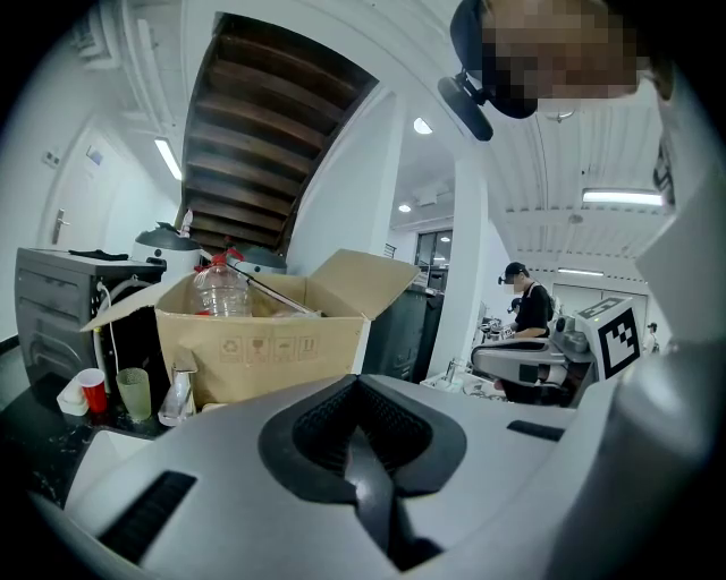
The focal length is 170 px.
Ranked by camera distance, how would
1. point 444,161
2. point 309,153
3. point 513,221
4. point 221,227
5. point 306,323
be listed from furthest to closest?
point 444,161 > point 513,221 > point 221,227 > point 309,153 > point 306,323

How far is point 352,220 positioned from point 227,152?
1.437 metres

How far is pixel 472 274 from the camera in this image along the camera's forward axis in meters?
1.170

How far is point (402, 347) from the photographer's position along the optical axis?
1.089 meters

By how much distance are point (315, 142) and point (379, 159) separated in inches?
31.93

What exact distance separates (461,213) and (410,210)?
578.9 centimetres

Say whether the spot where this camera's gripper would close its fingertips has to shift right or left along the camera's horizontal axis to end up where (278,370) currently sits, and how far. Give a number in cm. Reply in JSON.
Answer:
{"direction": "left", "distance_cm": 21.4}

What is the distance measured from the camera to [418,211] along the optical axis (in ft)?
20.444

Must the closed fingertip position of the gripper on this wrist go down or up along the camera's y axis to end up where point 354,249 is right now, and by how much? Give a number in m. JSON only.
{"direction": "up", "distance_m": 0.268}

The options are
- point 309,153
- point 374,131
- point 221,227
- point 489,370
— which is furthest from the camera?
point 221,227

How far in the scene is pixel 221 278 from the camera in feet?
1.805

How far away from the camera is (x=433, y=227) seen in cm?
617.8

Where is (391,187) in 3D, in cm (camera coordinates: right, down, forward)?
(17.2, -55.8, 84.6)

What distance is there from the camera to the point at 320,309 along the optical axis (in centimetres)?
78.0

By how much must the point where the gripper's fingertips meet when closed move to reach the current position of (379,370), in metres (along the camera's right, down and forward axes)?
(0.110, 0.456, 0.887)

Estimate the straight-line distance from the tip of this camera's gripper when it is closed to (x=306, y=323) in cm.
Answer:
31.7

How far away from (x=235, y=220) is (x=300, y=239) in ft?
2.713

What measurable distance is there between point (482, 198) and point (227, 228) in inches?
107.92

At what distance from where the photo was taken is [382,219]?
0.830 meters

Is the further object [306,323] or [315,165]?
[315,165]

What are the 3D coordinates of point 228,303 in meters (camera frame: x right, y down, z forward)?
(-0.489, 0.051, 0.542)

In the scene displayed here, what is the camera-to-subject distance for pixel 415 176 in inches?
174.09

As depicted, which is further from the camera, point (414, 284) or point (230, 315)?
point (414, 284)

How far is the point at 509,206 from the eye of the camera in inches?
79.14

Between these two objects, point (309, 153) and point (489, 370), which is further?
point (309, 153)

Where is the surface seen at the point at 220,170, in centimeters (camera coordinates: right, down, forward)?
(-128.9, -110.0, 111.9)

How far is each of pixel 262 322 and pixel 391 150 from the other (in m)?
1.083
